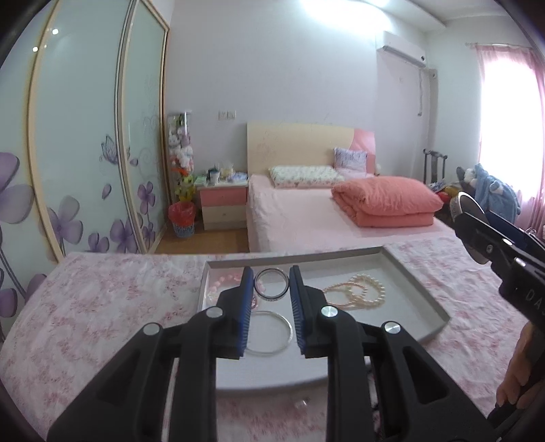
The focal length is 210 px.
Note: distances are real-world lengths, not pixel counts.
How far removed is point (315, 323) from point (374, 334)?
0.024m

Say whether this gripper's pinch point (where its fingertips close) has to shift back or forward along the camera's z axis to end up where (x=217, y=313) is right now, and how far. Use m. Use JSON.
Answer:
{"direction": "back", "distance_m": 0.057}

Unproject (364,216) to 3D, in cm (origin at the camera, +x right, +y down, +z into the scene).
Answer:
(55.4, -3.3, 116.3)

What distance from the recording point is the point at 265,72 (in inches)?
69.23

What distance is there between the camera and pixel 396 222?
114.4cm

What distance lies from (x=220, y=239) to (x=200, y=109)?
1.329 m

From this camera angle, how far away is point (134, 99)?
3.722 ft

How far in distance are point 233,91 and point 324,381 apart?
2257 mm

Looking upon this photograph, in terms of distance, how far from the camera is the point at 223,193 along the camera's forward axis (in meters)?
1.875

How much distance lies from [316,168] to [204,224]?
126.4 cm

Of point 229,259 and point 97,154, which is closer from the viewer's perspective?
point 229,259

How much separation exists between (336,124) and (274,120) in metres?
0.697

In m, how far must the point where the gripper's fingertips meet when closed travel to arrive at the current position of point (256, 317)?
0.161

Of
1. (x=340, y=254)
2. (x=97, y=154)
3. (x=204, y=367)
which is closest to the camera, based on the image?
(x=204, y=367)

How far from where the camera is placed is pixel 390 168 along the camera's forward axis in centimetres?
241.9

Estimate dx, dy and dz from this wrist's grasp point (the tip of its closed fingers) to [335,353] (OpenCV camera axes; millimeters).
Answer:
(20, 7, -76)

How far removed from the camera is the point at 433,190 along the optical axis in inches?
72.23

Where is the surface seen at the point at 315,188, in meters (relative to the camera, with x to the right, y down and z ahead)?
(0.387, -0.290, 1.789)

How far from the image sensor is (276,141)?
2019 millimetres

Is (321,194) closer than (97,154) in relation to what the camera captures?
No

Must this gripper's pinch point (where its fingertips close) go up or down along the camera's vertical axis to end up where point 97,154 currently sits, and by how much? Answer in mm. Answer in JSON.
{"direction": "up", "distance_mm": 427}

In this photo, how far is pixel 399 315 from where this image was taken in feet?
0.806

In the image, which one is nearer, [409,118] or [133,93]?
[133,93]

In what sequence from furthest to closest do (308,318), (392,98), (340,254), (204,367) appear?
1. (392,98)
2. (340,254)
3. (308,318)
4. (204,367)

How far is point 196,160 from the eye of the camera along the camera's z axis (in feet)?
6.689

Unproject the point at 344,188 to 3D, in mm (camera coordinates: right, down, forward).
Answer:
(509, -235, 1383)

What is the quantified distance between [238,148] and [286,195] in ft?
2.810
